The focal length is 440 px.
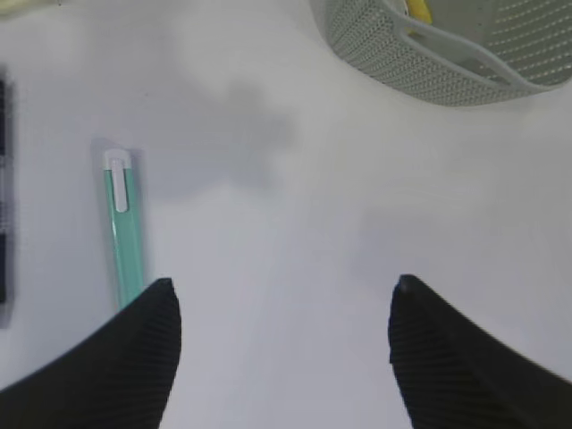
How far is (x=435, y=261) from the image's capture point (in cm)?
31.9

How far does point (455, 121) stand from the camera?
13.11 inches

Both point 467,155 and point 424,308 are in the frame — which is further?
point 467,155

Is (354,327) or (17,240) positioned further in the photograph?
(354,327)

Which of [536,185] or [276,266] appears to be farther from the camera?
[536,185]

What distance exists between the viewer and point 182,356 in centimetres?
26.7

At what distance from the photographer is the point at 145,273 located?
26.1cm

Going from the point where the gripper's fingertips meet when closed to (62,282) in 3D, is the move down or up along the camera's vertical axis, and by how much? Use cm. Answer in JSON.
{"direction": "down", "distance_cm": 2.3}

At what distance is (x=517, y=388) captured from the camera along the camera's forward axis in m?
0.069

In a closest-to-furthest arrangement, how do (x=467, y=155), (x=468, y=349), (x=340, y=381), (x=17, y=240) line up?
(x=468, y=349), (x=17, y=240), (x=340, y=381), (x=467, y=155)

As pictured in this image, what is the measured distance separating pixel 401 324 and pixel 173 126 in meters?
0.209

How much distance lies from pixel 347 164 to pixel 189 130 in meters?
0.109

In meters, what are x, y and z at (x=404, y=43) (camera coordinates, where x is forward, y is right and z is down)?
(0.240, 0.064, -0.084)

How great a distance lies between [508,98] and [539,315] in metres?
0.176

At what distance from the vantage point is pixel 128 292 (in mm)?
253

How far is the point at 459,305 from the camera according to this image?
1.055 feet

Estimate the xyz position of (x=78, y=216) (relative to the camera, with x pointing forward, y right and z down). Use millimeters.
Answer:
(257, -122, 11)

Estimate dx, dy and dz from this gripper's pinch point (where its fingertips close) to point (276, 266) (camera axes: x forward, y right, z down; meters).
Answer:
(0.165, -0.006, 0.020)

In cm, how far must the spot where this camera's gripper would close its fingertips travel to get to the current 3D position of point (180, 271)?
16.4

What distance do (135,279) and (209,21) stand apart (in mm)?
169

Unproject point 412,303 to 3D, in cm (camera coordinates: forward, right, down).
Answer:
(10.1, 2.9, 2.4)

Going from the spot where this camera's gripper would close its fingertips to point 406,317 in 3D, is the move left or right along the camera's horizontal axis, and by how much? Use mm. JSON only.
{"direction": "right", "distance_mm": 30}

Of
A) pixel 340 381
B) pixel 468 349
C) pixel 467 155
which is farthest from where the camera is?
pixel 467 155

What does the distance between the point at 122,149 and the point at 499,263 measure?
27.9 centimetres

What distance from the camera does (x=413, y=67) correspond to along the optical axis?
0.263 meters

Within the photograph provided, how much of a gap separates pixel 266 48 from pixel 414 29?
0.107 m

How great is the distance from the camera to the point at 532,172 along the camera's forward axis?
348 mm
